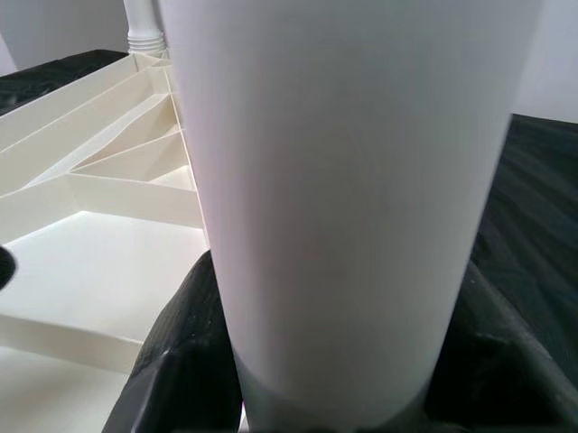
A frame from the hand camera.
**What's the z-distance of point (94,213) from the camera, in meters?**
~0.275 m

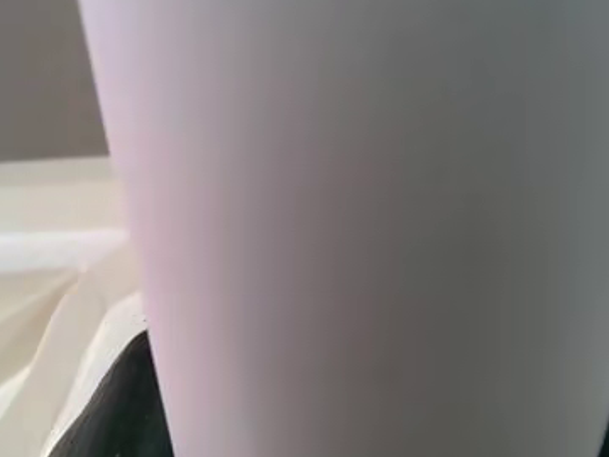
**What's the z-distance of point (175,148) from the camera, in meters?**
~0.052 m

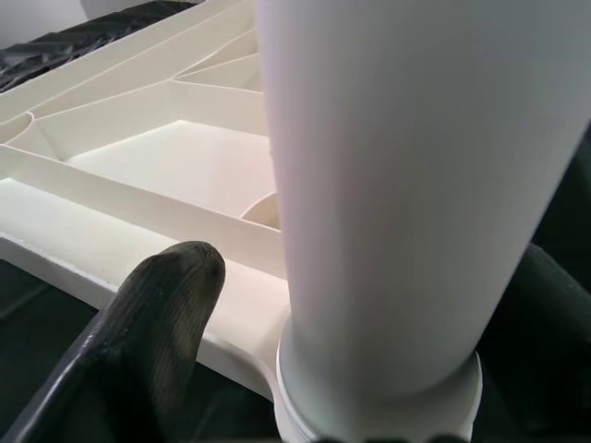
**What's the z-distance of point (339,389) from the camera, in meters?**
~0.068 m

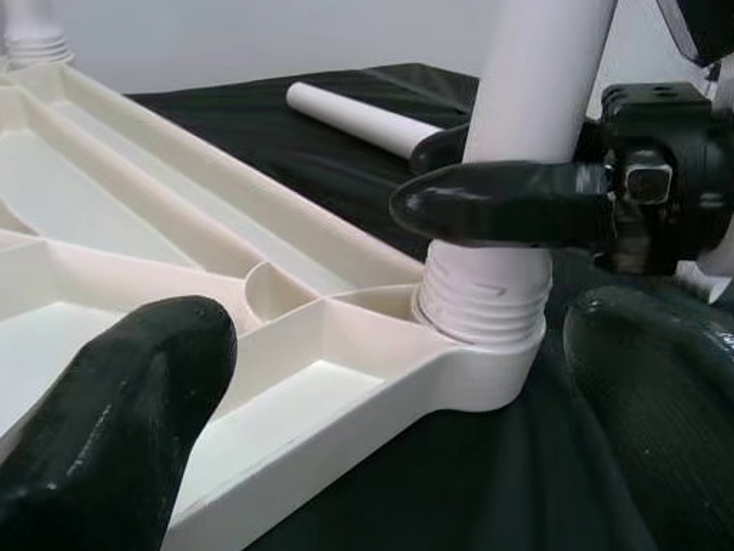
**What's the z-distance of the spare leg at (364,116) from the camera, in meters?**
~0.435 m

